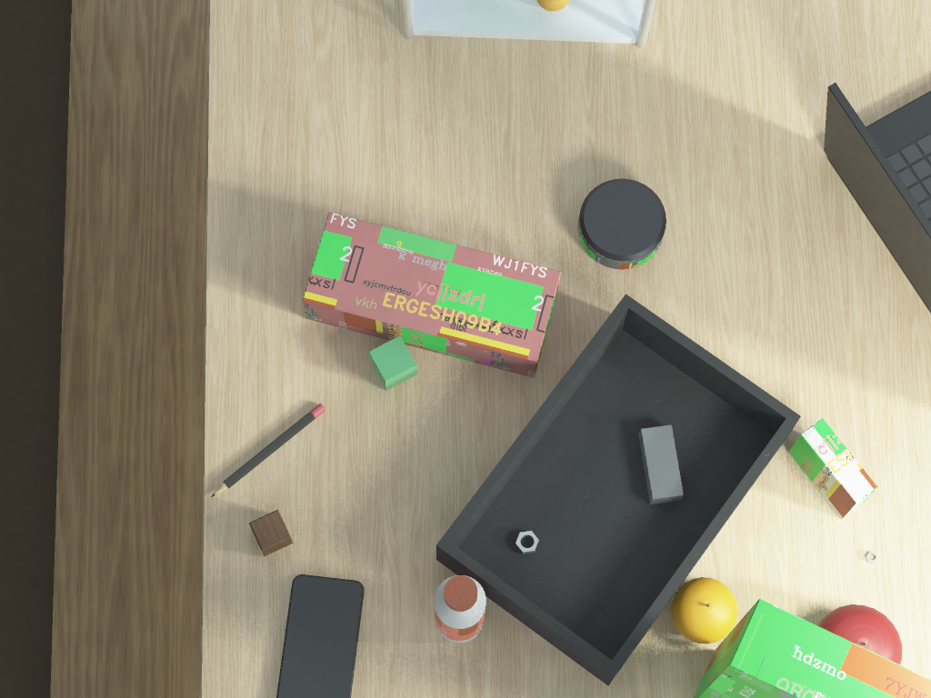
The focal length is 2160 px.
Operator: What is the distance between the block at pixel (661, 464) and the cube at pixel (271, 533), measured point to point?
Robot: About 0.37m
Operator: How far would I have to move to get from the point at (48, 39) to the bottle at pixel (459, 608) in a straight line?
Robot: About 1.16m
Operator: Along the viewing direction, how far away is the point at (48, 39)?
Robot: About 2.72m
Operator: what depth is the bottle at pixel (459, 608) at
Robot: About 1.89m
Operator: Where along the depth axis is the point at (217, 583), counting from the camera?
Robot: About 2.04m
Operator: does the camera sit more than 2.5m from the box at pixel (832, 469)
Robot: No
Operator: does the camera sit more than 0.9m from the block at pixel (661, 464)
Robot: Yes
